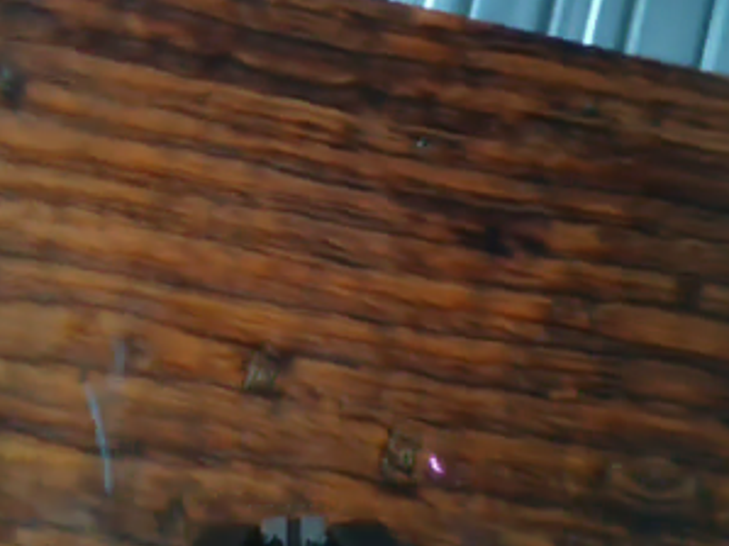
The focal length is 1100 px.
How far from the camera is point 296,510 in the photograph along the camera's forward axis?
0.51m

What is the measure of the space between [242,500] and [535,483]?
13.6 cm

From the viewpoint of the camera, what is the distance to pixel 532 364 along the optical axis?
0.52 meters

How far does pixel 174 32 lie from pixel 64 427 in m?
0.18

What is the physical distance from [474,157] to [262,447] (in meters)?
0.17

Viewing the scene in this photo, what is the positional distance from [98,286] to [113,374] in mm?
40

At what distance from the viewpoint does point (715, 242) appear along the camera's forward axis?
20.66 inches

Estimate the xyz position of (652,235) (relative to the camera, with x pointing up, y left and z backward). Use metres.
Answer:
(0.018, -0.134, -0.521)

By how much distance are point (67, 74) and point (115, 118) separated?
2.9 cm

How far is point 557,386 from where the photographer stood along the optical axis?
0.52m

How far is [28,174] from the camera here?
487 millimetres

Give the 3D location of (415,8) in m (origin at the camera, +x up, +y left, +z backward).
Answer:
(0.121, -0.023, -0.503)

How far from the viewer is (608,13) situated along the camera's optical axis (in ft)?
1.69

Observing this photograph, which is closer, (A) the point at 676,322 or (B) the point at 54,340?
(B) the point at 54,340

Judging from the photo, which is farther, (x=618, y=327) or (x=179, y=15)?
(x=618, y=327)

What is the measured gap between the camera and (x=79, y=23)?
1.590ft

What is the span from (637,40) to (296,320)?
0.20 m

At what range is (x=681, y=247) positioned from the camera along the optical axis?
0.52m

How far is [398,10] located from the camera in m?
0.50

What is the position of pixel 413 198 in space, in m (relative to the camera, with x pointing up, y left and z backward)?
(0.034, -0.022, -0.508)

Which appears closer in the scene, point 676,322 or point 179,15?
point 179,15
